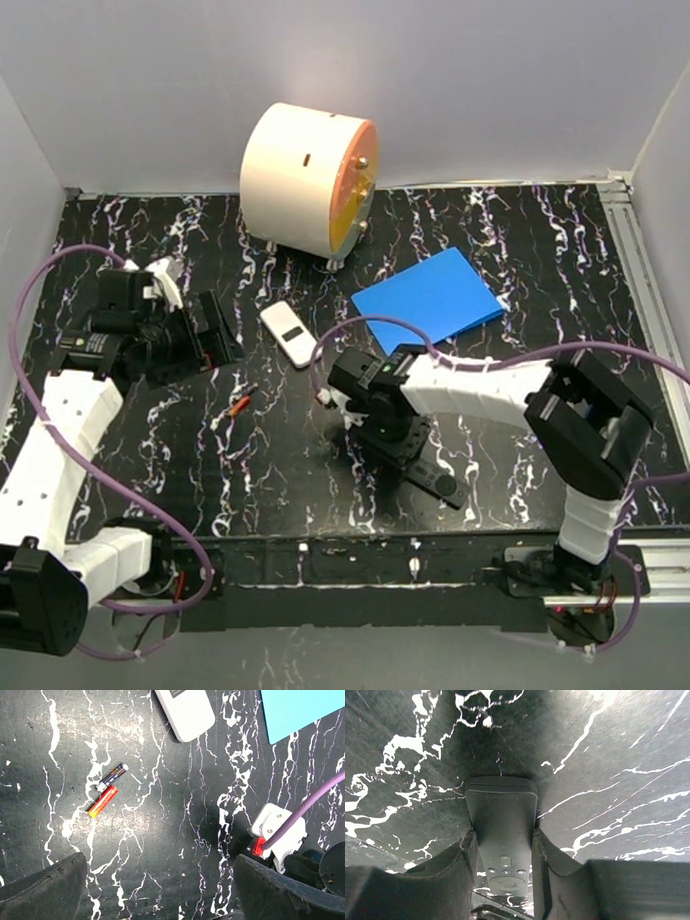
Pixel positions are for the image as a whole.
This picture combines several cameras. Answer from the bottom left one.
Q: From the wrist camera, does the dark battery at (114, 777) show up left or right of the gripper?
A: left
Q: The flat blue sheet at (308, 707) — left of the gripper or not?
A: No
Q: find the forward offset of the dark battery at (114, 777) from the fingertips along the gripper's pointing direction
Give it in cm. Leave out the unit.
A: 14.1
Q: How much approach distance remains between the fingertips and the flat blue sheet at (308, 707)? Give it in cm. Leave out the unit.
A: 31.4
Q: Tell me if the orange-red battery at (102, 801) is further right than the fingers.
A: No
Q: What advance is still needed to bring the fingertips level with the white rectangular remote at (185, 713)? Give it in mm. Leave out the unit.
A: 202
